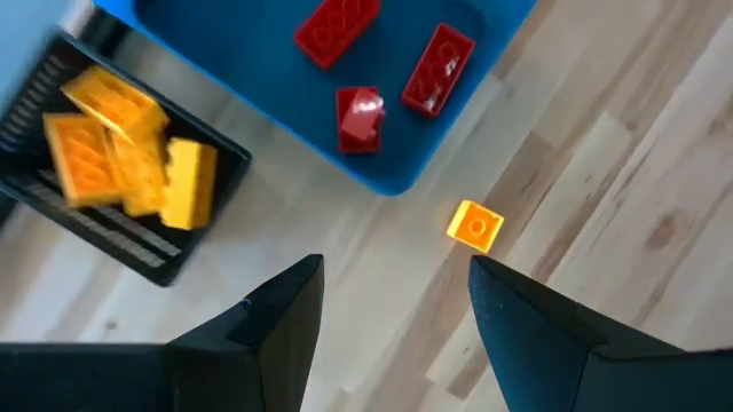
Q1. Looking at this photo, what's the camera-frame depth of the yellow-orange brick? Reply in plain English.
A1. The photo places the yellow-orange brick at a depth of 30.4 cm.

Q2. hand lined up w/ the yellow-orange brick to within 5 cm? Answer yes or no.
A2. No

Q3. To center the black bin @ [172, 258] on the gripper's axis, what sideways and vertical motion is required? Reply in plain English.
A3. To line the gripper up with the black bin @ [172, 258] in its own frame, it should move 16.2 cm left and 7.6 cm down.

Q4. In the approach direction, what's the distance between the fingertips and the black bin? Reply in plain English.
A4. The black bin lies ahead of the gripper tips, along the gripper axis, by 15.7 cm.

